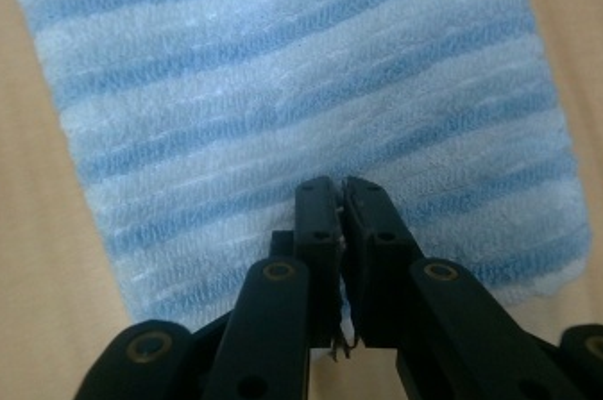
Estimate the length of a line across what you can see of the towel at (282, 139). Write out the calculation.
Physical size ≈ 15.5 cm
Edge pixels: (72, 157), (562, 117)
Size in pixels = √((562 - 72)² + (157 - 117)²) = 492 px
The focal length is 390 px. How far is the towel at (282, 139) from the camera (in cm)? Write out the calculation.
Distance = focal length × physical size / size in pixels = 390 × 15.5 / 492 = 12.3 cm
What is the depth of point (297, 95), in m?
0.121
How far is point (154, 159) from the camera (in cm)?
11.8
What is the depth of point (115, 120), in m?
0.117
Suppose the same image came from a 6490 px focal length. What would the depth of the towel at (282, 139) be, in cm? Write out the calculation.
Distance = focal length × physical size / size in pixels = 6490 × 15.5 / 492 = 204.5 cm
